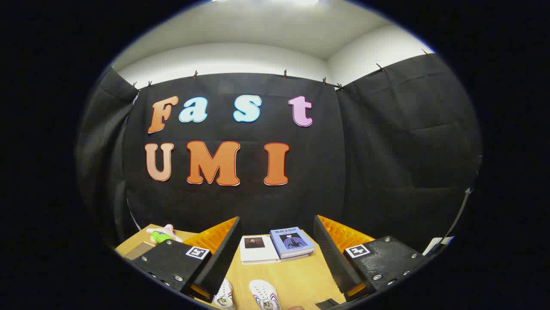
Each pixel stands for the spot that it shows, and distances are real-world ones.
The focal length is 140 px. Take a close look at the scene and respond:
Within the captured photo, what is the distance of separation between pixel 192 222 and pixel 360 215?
1135 millimetres

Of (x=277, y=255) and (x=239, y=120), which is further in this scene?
(x=239, y=120)

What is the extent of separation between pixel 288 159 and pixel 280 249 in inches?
23.66

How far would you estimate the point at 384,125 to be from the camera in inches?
26.64

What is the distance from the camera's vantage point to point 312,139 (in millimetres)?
941

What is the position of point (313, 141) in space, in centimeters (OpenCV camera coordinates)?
(23.7, -14.8, 94.2)

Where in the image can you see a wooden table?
[296,275]

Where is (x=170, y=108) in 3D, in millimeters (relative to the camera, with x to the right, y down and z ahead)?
(-807, -444, 750)

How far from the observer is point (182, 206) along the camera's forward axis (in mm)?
735

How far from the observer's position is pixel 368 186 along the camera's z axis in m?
0.761

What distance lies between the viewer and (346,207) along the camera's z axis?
885 mm

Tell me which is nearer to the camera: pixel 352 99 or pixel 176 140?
pixel 176 140

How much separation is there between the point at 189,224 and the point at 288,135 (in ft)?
3.199

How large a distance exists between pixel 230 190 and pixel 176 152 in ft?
1.525

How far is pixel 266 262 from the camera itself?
0.442 meters

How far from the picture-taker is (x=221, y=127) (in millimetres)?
821

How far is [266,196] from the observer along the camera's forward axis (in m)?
0.854

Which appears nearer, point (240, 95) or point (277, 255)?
point (277, 255)
